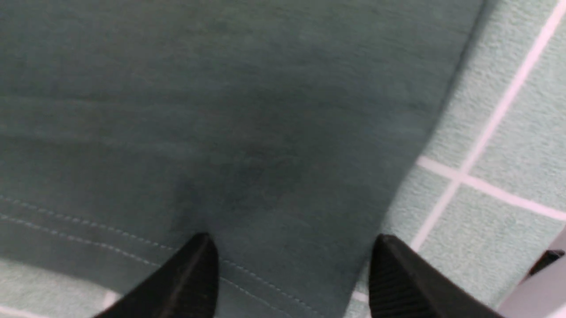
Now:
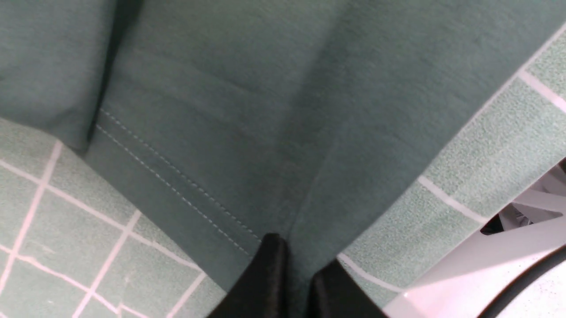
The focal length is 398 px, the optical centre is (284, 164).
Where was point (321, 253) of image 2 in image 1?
on the gripper
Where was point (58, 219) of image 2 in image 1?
out of view
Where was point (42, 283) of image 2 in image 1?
out of view
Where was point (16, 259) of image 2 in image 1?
out of view
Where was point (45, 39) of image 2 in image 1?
out of view
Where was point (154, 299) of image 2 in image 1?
out of view
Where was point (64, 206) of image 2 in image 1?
out of view
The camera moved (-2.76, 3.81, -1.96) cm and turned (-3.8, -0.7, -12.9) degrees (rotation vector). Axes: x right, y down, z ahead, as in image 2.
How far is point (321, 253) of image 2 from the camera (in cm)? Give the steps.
In image 1: it moves with the camera, so can't triangulate
Depth ≈ 9.9 cm
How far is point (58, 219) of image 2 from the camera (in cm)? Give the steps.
In image 1: out of view, so can't triangulate
Depth ≈ 17.5 cm
